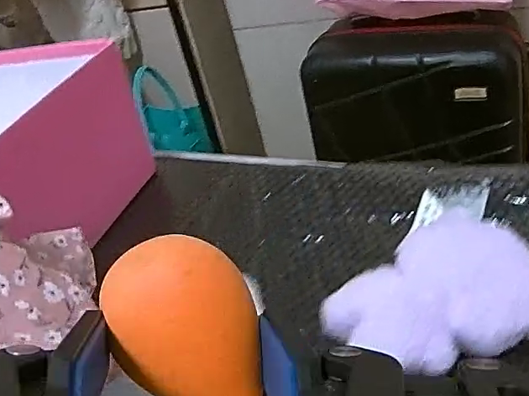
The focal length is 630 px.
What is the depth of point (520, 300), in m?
0.239
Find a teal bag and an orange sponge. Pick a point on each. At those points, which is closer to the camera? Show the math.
Teal bag: pixel (177, 128), depth ≈ 133.9 cm
Orange sponge: pixel (177, 306), depth ≈ 13.1 cm
Comparison: 13.1 < 133.9
Closer to the camera: orange sponge
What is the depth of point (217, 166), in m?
0.473
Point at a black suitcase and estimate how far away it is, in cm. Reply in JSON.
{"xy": [438, 86], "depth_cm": 85.3}
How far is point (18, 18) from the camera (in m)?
1.524
